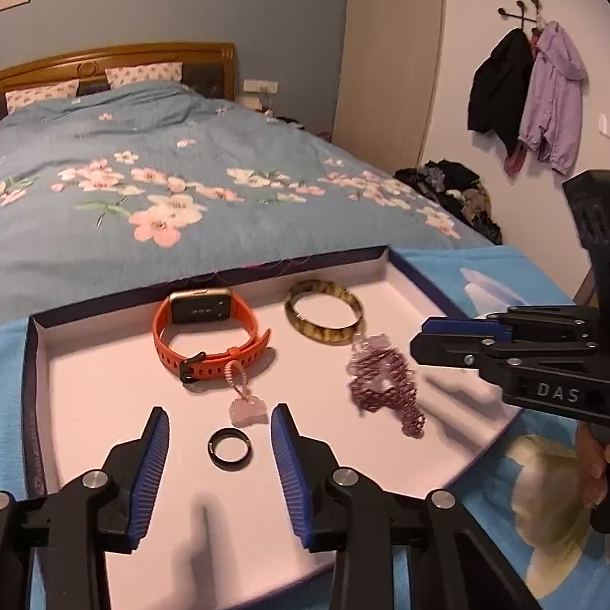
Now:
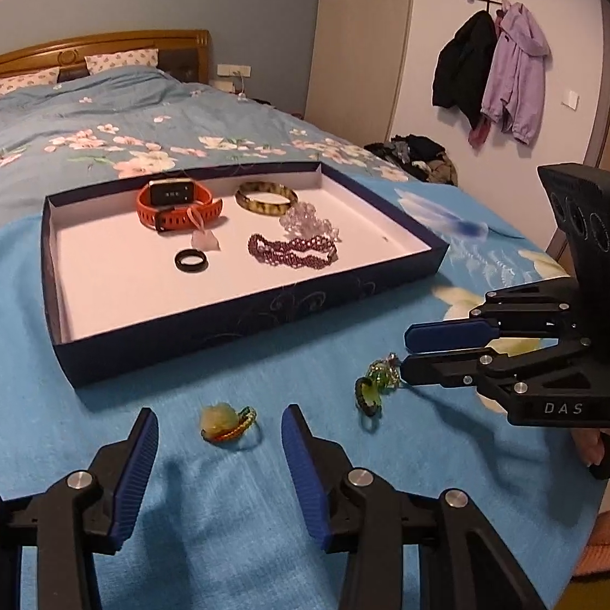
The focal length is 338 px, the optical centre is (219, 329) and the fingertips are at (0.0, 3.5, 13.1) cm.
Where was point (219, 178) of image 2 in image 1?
[264, 280]
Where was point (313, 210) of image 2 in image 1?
[386, 344]
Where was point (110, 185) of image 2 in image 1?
[116, 298]
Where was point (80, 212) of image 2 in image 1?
[78, 332]
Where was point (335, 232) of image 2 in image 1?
[411, 377]
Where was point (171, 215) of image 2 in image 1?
[202, 366]
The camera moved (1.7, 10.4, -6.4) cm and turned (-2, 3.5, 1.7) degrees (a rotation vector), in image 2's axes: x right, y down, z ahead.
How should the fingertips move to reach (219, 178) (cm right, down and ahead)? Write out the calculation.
Match in image 1: (264, 280)
Lens distortion: too large to triangulate
Depth ≈ 31.0 cm
Right of the camera ≈ 0.1 cm
Down from the camera ≈ -14.9 cm
Offset = (right, down, depth) − fingertips = (0.1, -14.9, 31.0) − (0.0, 3.5, 13.1) = (0.1, -18.4, 17.9) cm
Between the fingers? no
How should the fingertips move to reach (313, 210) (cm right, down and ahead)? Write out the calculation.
Match in image 1: (386, 344)
Lens distortion: too large to triangulate
Depth ≈ 27.2 cm
Right of the camera ≈ 8.2 cm
Down from the camera ≈ -10.3 cm
Offset = (right, down, depth) − fingertips = (8.2, -10.3, 27.2) − (0.0, 3.5, 13.1) = (8.2, -13.8, 14.1) cm
Between the fingers? no
